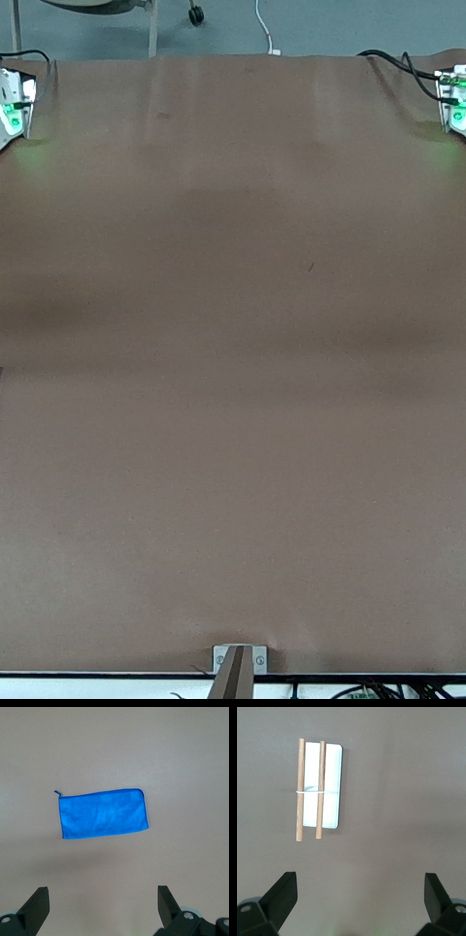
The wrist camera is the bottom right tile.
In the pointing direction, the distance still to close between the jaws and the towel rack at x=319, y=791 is 0.372 m.
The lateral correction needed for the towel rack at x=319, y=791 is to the left.
